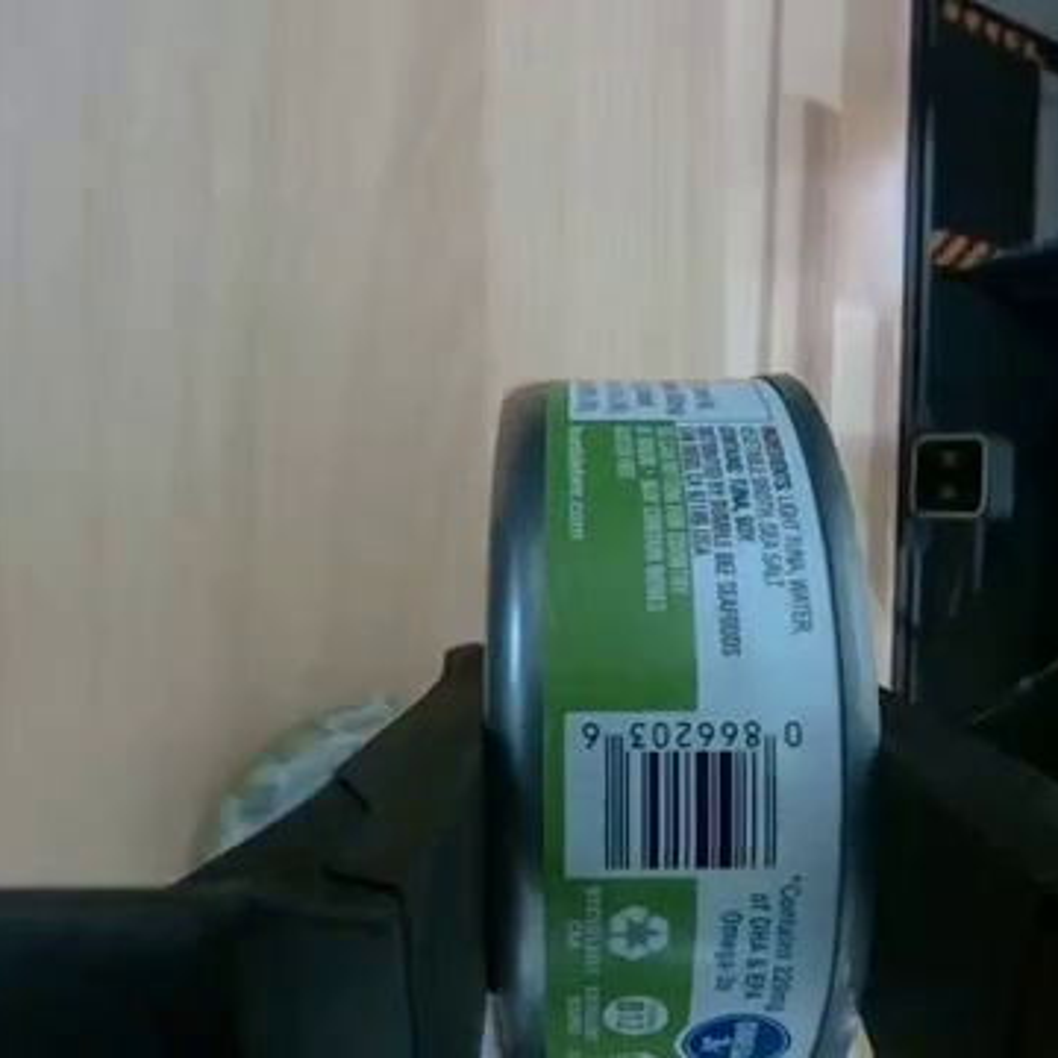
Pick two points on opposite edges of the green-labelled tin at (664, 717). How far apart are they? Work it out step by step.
Actual span: about 3.3 cm
Edges: (489, 717), (877, 717)
Span in the image = 877 - 489 = 388 px
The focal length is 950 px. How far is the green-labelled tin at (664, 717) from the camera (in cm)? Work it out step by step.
Distance = focal length * actual span / span in the image = 950 * 3.3 / 388 = 8.1 cm
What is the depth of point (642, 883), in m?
0.082
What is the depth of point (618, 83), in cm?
25.2
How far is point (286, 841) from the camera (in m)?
0.064
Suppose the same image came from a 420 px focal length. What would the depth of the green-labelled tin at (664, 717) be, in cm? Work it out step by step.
Distance = focal length * actual span / span in the image = 420 * 3.3 / 388 = 3.6 cm
